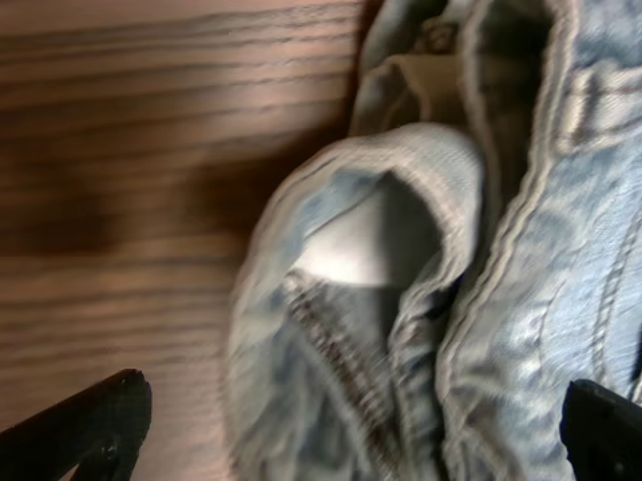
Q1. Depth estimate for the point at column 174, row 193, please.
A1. The point at column 174, row 193 sits about 127 millimeters away.

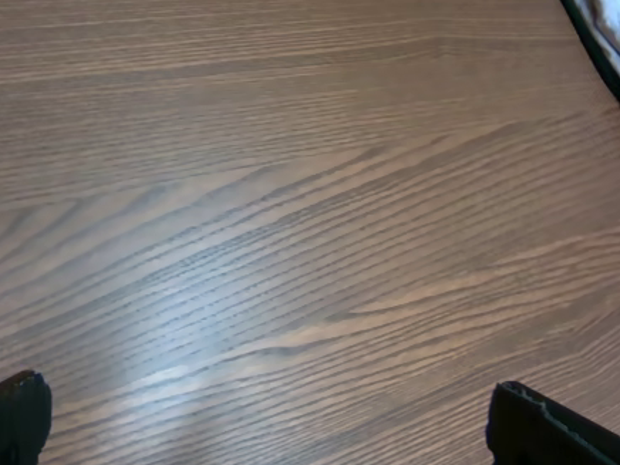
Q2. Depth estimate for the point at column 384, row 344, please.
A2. The point at column 384, row 344 sits about 337 millimeters away.

